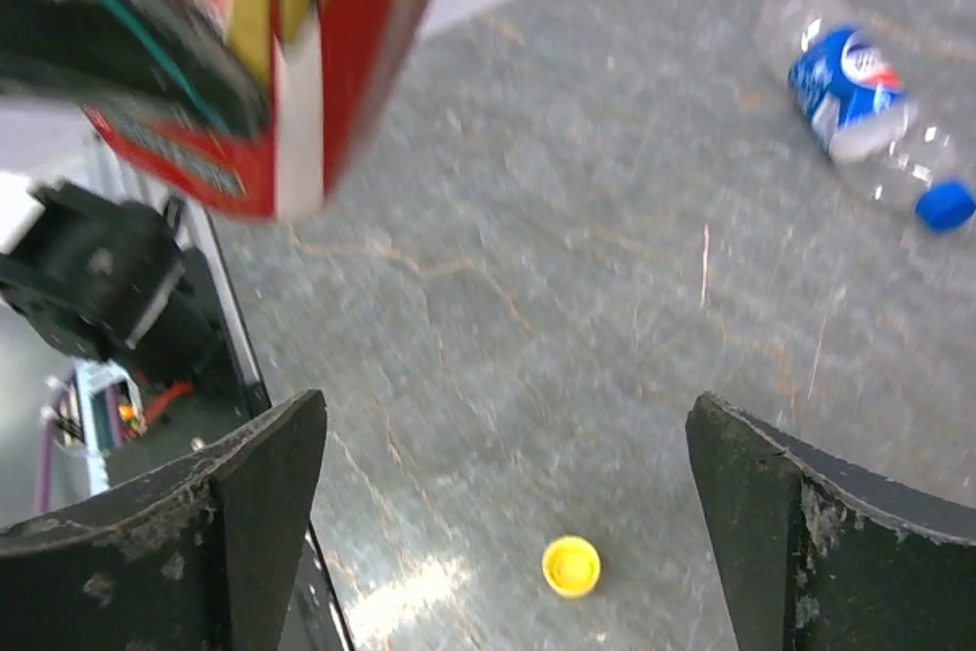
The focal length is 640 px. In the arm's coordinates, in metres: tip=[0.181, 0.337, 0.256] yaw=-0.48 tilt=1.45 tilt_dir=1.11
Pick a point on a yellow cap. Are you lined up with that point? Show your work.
Yellow cap: pixel (569, 559)
Spot straight below the gripper: (574, 590)
Error right in the image ~ -0.002 m
Error up in the image ~ 0.016 m
Image right, in the arm's axes = (cos(yaw), sin(yaw)) = (cos(-0.48), sin(-0.48)) = (0.887, -0.462)
Image up, in the arm's axes = (-sin(yaw), cos(yaw)) = (0.462, 0.887)
Move = error right * image right + error up * image up = -0.002 * (0.887, -0.462) + 0.016 * (0.462, 0.887) = (0.006, 0.015) m
Target = tip + move = (0.181, 0.337) + (0.006, 0.015) = (0.187, 0.352) m
Distance to move = sqrt(0.006**2 + 0.015**2) = 0.016 m
Lined up (within 0.02 m)? 0.016 < 0.02, so yes
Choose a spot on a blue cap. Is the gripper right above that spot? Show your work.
Blue cap: pixel (946, 207)
Spot straight below the gripper: (574, 590)
Error right in the image ~ 0.247 m
Error up in the image ~ 0.204 m
Image right, in the arm's axes = (cos(yaw), sin(yaw)) = (cos(-0.48), sin(-0.48)) = (0.887, -0.462)
Image up, in the arm's axes = (-sin(yaw), cos(yaw)) = (0.462, 0.887)
Move = error right * image right + error up * image up = 0.247 * (0.887, -0.462) + 0.204 * (0.462, 0.887) = (0.313, 0.067) m
Target = tip + move = (0.181, 0.337) + (0.313, 0.067) = (0.494, 0.404) m
Distance to move = sqrt(0.313**2 + 0.067**2) = 0.320 m
Lined up (within 0.02 m)? 0.320 >= 0.02, so no
